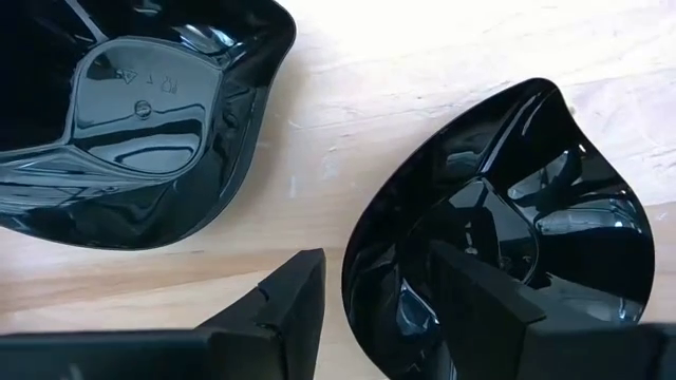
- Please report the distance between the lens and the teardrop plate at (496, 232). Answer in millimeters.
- Its depth is about 115 millimeters.
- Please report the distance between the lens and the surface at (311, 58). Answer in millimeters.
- Its depth is about 118 millimeters.
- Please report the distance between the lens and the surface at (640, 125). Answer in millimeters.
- Its depth is about 120 millimeters.
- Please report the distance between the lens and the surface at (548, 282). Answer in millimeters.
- Its depth is about 114 millimeters.
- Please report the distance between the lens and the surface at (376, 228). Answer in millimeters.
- Its depth is about 114 millimeters.
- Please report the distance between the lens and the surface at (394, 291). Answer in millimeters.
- Its depth is about 115 millimeters.
